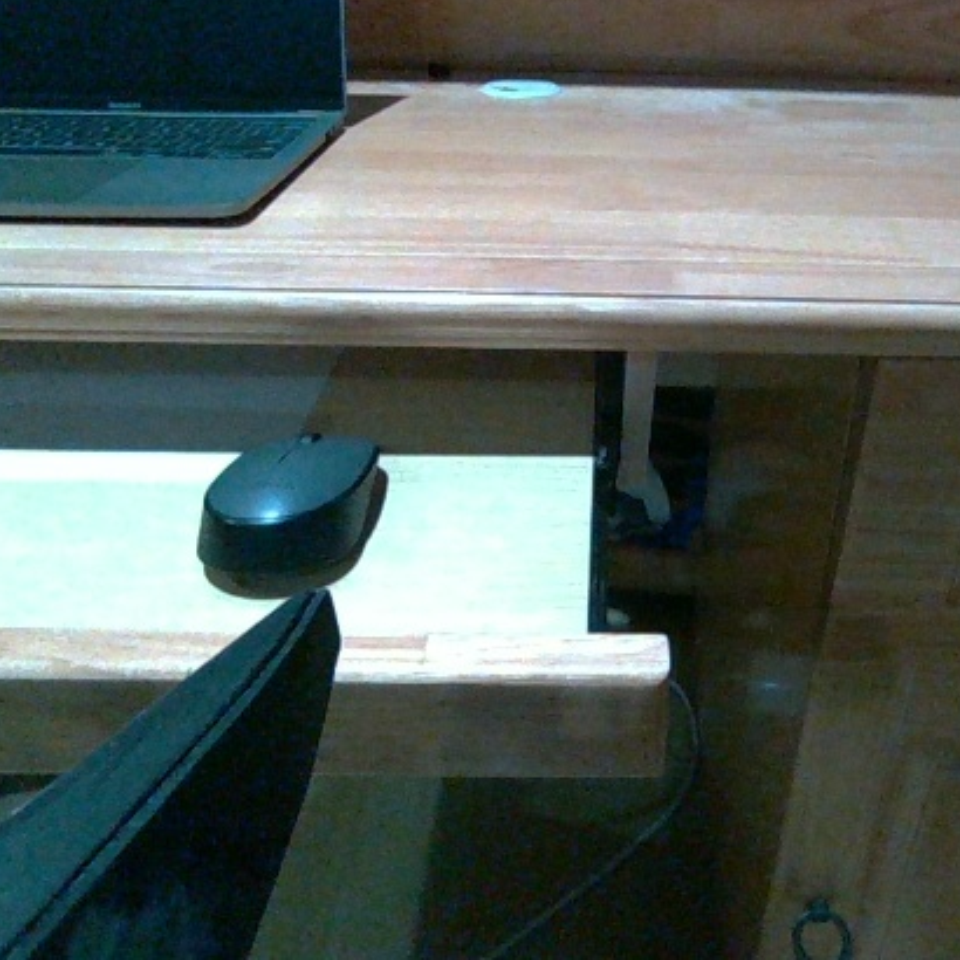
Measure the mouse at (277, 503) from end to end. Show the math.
True span: about 5.9 cm
Edges: (204, 503), (368, 503)
Span in the image = 368 - 204 = 164 px
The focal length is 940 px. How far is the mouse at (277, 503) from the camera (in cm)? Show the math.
Depth = focal length * true span / span in the image = 940 * 5.9 / 164 = 33.8 cm
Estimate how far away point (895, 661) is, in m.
0.505
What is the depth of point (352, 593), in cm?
34.0
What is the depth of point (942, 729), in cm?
54.0
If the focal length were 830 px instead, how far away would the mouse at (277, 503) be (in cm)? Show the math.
Depth = focal length * true span / span in the image = 830 * 5.9 / 164 = 29.9 cm
